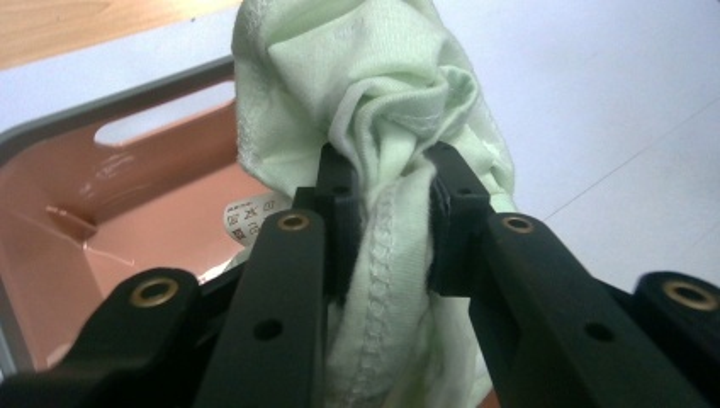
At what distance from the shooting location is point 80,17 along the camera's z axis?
0.297 meters

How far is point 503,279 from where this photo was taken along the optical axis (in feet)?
0.232

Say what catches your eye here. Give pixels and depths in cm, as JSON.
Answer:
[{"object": "soft pale-green stitched cloth", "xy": [374, 102], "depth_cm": 9.5}, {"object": "glossy smooth salmon-pink plastic tray", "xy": [109, 211], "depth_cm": 24.4}]

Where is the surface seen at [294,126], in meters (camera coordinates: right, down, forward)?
(-0.020, -0.024, 0.117)

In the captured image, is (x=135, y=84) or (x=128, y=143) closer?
(x=128, y=143)

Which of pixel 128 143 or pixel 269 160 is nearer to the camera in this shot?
pixel 269 160

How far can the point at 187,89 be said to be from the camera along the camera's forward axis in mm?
201

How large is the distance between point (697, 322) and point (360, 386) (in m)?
0.062

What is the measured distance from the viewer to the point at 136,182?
0.801 feet

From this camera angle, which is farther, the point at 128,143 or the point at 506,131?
the point at 506,131

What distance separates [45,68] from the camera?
0.271m

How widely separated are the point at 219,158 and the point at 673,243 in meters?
0.388

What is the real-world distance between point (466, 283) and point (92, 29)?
1.159 feet

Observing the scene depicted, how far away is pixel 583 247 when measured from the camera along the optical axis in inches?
11.85

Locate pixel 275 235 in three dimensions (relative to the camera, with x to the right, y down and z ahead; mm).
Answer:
(-17, 7, 75)

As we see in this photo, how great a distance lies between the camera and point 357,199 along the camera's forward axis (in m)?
0.088

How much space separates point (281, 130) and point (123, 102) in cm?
12.0

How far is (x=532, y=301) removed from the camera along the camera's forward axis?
0.199 ft
